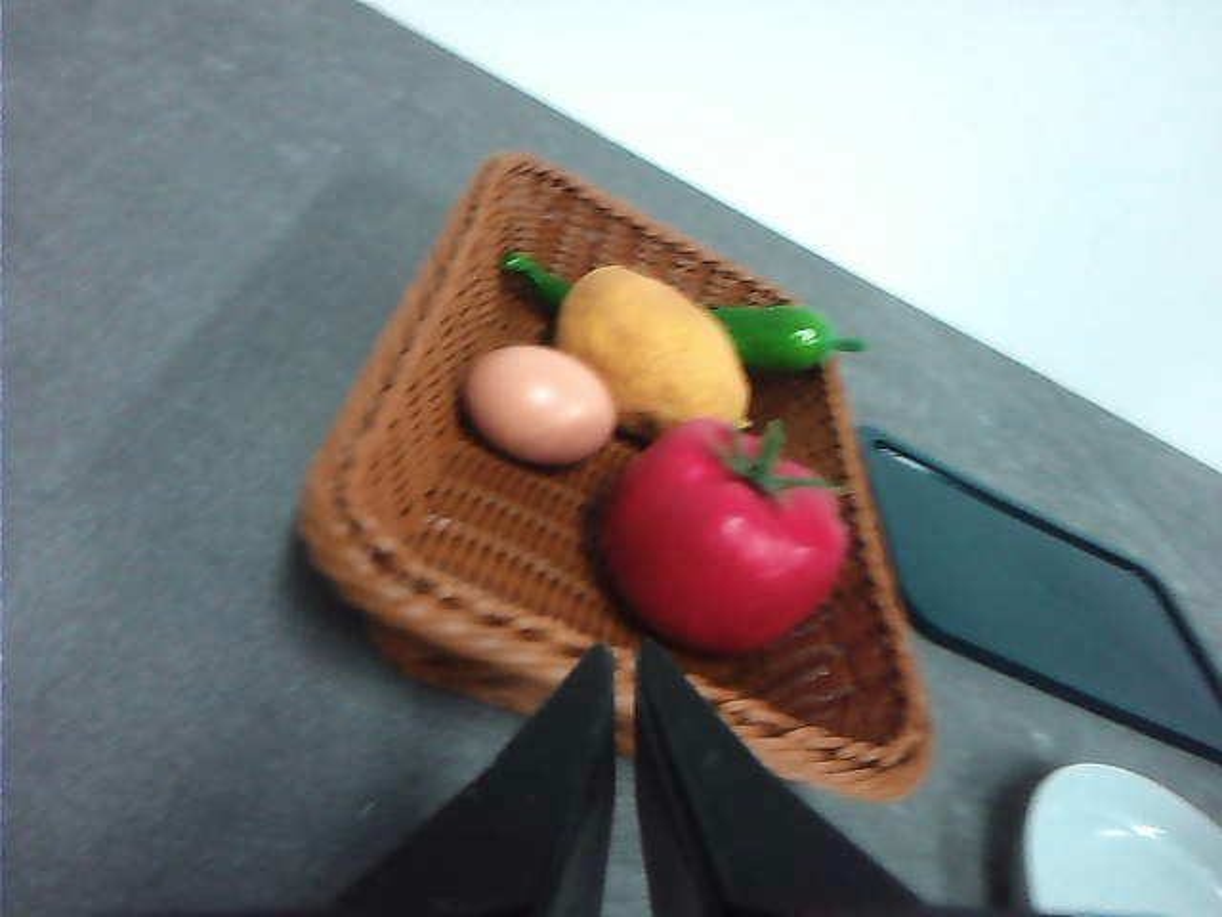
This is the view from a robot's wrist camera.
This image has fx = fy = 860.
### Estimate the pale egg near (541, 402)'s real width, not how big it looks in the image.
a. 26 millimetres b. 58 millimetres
b.

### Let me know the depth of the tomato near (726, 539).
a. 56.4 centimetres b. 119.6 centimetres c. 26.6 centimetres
c.

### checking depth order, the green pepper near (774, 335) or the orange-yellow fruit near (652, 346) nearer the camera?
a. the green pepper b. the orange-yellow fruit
b.

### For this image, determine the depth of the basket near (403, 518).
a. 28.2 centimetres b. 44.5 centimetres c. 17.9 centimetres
a.

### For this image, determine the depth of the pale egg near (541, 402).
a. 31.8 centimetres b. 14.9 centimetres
a.

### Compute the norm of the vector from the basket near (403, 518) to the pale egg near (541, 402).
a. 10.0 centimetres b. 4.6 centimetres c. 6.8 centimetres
c.

